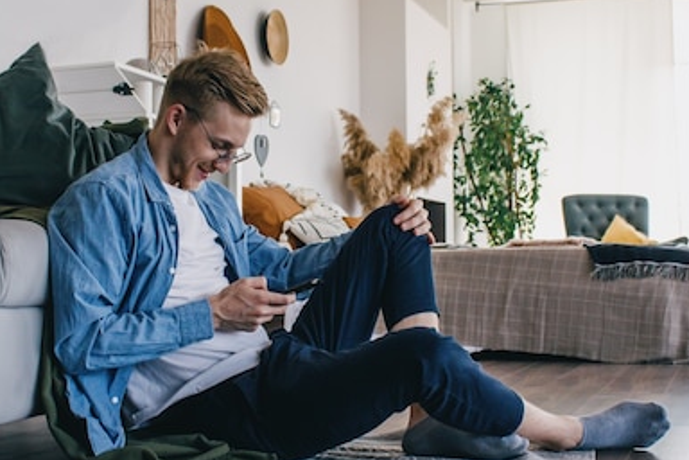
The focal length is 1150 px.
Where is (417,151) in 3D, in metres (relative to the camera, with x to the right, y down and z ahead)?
(0.47, -0.50, 7.42)

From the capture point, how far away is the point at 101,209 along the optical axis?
84.2 inches

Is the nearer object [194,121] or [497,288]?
[194,121]

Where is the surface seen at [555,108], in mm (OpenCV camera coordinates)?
(1837, -1057, 10067)

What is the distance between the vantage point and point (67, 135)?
2.69 metres

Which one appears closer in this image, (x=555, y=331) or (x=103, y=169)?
(x=103, y=169)

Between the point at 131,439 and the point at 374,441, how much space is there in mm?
580

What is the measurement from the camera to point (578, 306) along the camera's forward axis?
4.87m

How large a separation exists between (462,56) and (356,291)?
812 cm

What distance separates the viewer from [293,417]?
2.11 m

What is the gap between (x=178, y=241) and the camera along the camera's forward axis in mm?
2262

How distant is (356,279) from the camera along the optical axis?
2.30 metres

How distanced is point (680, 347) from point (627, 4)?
5824 millimetres

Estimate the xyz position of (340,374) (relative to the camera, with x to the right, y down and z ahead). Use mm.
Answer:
(-8, 253, 2031)

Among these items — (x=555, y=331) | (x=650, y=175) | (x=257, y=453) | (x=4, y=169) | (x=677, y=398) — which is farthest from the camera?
(x=650, y=175)

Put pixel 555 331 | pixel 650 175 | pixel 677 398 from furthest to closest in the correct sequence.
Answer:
1. pixel 650 175
2. pixel 555 331
3. pixel 677 398

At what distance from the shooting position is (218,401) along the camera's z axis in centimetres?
219

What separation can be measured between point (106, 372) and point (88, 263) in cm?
21

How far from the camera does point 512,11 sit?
1027 cm

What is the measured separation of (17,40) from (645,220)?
599 centimetres

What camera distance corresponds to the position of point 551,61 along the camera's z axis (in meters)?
10.1

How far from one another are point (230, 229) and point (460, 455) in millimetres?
664

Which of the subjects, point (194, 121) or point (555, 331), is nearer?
point (194, 121)
